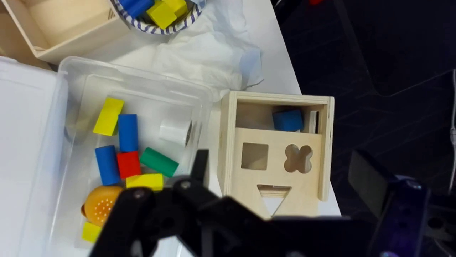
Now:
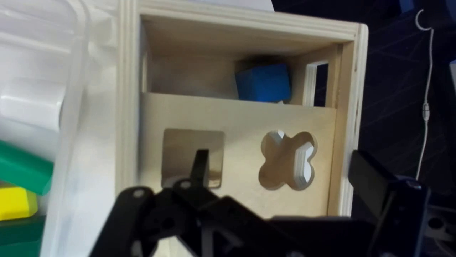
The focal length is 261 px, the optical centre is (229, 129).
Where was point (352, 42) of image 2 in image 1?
[326, 104]
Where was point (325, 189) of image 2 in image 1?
[317, 173]
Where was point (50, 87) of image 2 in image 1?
[181, 123]
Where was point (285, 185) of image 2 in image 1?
[297, 170]
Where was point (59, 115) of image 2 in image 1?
[185, 136]
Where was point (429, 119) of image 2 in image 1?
out of view
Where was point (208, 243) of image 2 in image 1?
on the gripper
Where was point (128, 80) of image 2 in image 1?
[232, 123]
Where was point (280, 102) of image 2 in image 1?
[298, 130]
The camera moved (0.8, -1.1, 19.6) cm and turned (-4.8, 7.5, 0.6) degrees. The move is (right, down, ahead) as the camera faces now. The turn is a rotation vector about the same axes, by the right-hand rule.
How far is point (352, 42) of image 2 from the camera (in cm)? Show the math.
In image 1: (326, 104)
Lens distortion: small
Corrected for the turn = (326, 104) rotated by (4.8, -7.5, -0.6) degrees = (289, 82)
Disparity in x = 289 - 352 = -63 px
Pixels from centre = 289 - 229 = 60 px
Depth = (focal length × move right - pixels from centre × move ahead) / disparity = (261 × 0.8 - 60 × 19.6) / (-63) = (208.8 - 1176) / (-63) = -967.2 / (-63) = 15.4 cm
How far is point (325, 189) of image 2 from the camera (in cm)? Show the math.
In image 1: (317, 173)
Lens distortion: small
Corrected for the turn = (317, 173) rotated by (4.8, -7.5, -0.6) degrees = (280, 149)
Disparity in x = 280 - 325 = -45 px
Pixels from centre = 280 - 229 = 51 px
Depth = (focal length × move right - pixels from centre × move ahead) / disparity = (261 × 0.8 - 51 × 19.6) / (-45) = (208.8 - 999.6) / (-45) = -790.8 / (-45) = 17.6 cm
